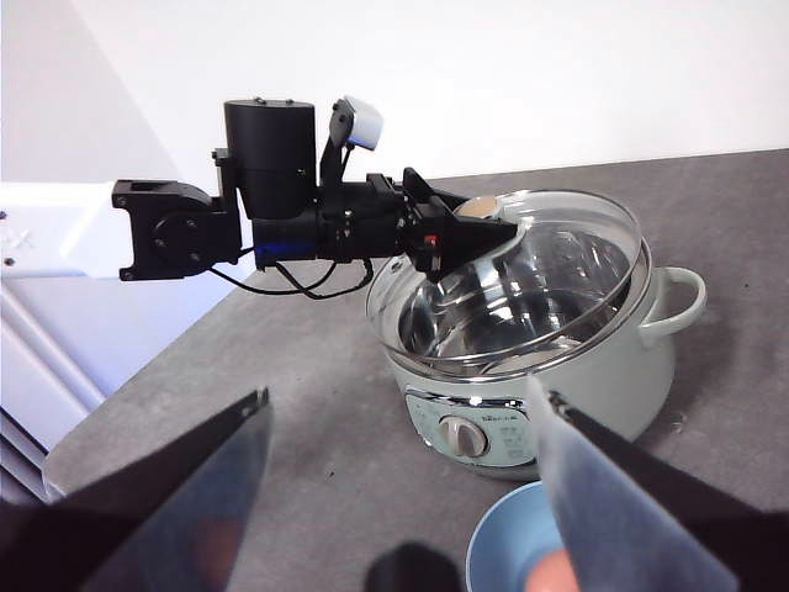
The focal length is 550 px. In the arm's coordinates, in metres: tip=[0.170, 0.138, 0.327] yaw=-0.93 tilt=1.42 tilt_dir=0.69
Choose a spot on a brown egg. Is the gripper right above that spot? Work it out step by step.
Brown egg: at (551, 574)
Where the gripper would land: below the image
Offset right in the image ≈ 0.014 m
Offset up in the image ≈ 0.122 m
Image right, in the arm's axes = (cos(yaw), sin(yaw)) = (cos(-0.93), sin(-0.93)) = (0.598, -0.802)
Image up, in the arm's axes = (-sin(yaw), cos(yaw)) = (0.802, 0.598)
Move = offset right × image right + offset up × image up = 0.014 × (0.598, -0.802) + 0.122 × (0.802, 0.598) = (0.106, 0.062) m
Target = tip + move = (0.170, 0.138) + (0.106, 0.062) = (0.276, 0.200) m
Distance to move = √(0.106² + 0.062²) = 0.123 m
Lined up (within 0.02 m)? 0.123 ≥ 0.02, so no
